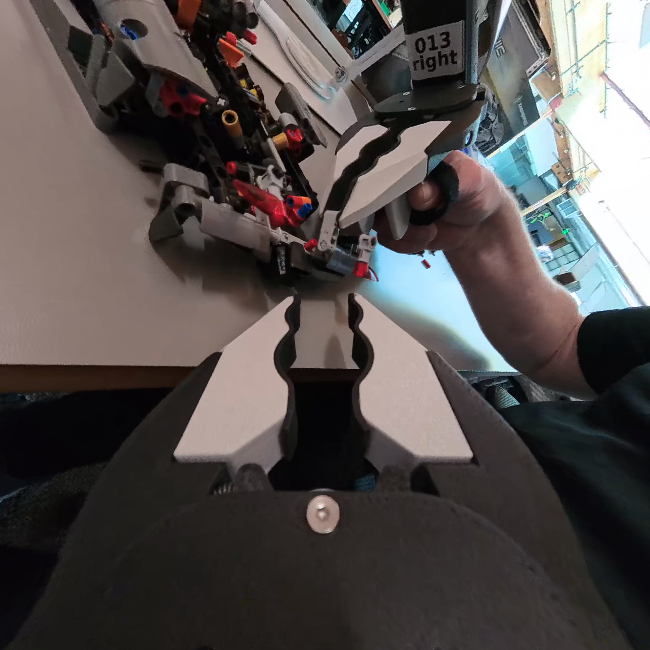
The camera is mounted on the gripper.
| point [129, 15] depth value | 9.6 cm |
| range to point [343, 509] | 5.0 cm |
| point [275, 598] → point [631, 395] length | 28.1 cm |
